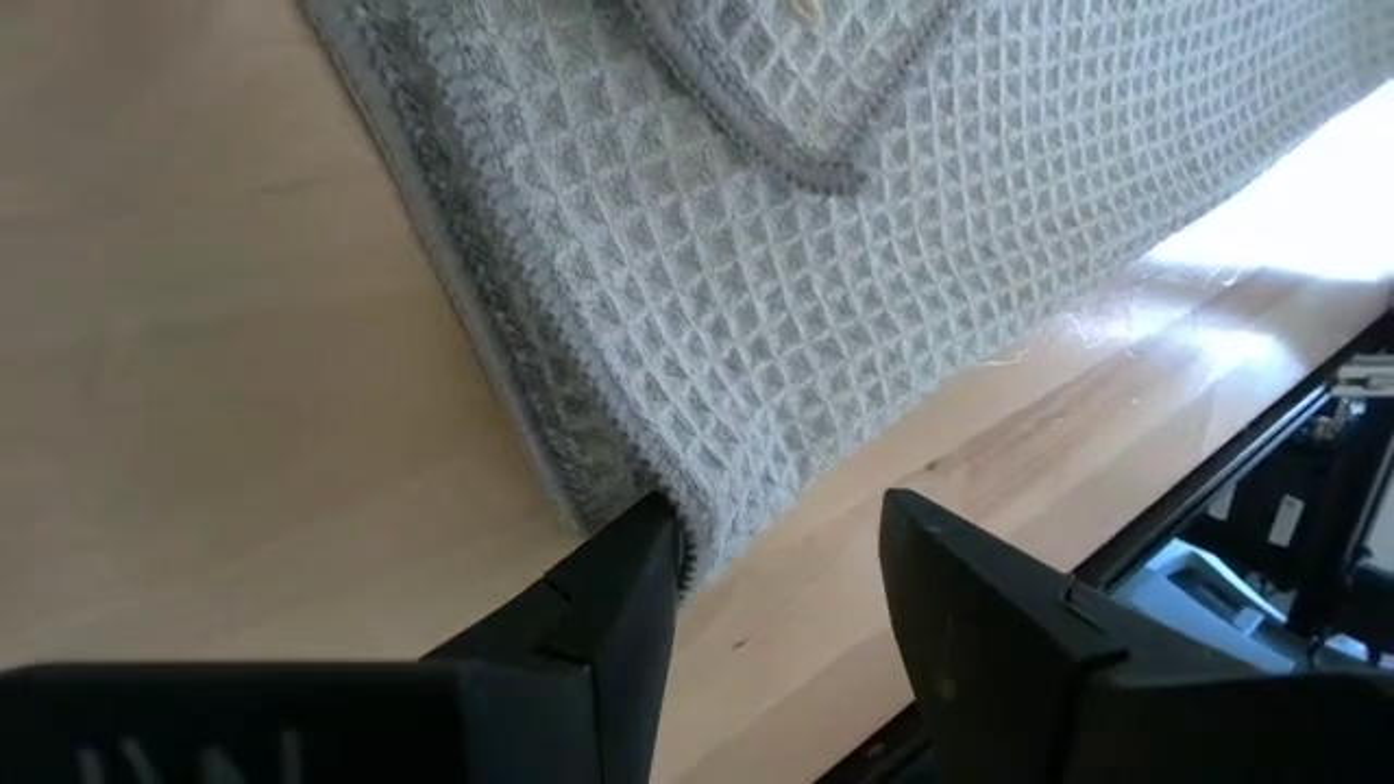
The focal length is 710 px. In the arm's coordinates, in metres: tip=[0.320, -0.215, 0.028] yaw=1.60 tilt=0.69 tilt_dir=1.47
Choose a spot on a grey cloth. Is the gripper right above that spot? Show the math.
Grey cloth: at (719, 314)
Where the gripper would land: (716, 488)
Error right in the image: about 0.010 m
Error up in the image: about 0.026 m
Image right, in the arm's axes = (cos(yaw), sin(yaw)) = (cos(1.60), sin(1.60)) = (-0.029, 1.000)
Image up, in the arm's axes = (-sin(yaw), cos(yaw)) = (-1.000, -0.029)
Move = error right * image right + error up * image up = 0.010 * (-0.029, 1.000) + 0.026 * (-1.000, -0.029) = (-0.026, 0.009) m
New position = tip + move = (0.320, -0.215) + (-0.026, 0.009) = (0.294, -0.206) m
Length of the move = sqrt((-0.026)^2 + 0.009^2) = 0.028 m
Lined up (within 0.02 m)? 0.028 >= 0.02, so no
